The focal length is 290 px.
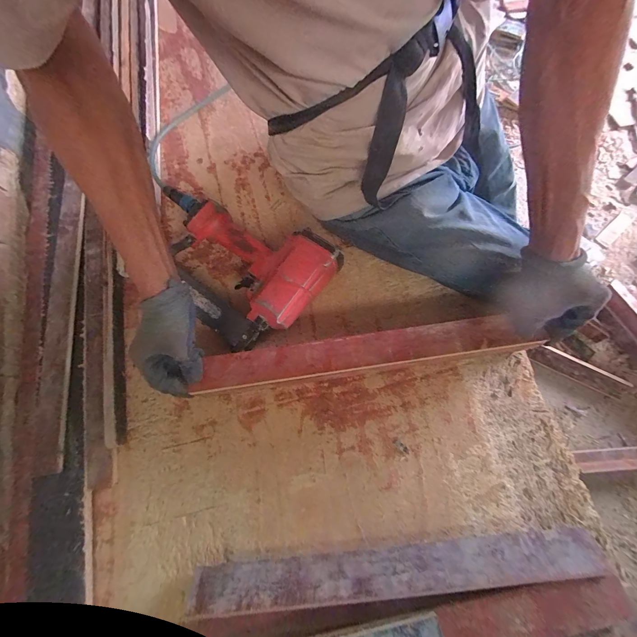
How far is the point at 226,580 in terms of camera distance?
1.193 ft

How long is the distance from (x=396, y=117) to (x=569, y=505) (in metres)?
0.58

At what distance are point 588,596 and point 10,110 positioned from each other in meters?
1.32

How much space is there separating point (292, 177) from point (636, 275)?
1.64 meters

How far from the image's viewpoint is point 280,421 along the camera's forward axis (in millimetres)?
443

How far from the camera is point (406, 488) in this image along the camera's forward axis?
0.42 metres

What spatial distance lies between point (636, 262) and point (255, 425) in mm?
1772

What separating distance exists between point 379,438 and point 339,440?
60mm

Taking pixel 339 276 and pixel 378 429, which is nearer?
pixel 378 429

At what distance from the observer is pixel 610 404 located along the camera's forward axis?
114.1 centimetres

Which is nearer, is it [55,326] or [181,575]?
[181,575]

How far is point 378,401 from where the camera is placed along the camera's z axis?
17.88 inches

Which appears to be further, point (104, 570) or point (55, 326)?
point (55, 326)

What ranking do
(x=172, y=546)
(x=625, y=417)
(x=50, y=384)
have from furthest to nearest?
(x=625, y=417), (x=50, y=384), (x=172, y=546)

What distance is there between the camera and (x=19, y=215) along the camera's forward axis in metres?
0.59

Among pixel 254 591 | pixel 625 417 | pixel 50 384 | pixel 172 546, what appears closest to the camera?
pixel 254 591

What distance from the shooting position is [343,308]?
1.650ft

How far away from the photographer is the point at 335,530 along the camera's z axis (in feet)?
1.30

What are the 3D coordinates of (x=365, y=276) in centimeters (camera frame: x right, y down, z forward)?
(8.3, -7.4, 52.1)

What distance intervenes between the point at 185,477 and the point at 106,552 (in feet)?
0.42

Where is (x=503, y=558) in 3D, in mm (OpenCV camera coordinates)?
(233, 303, 370)

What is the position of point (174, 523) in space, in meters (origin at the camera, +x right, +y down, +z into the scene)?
(-0.199, 0.283, 0.406)

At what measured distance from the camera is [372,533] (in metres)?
0.40
